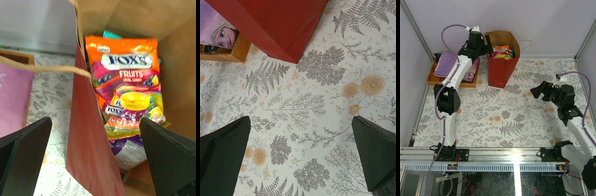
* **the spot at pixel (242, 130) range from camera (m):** 0.132
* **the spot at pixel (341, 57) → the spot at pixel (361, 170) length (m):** 0.220
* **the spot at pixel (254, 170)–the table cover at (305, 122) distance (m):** 0.167
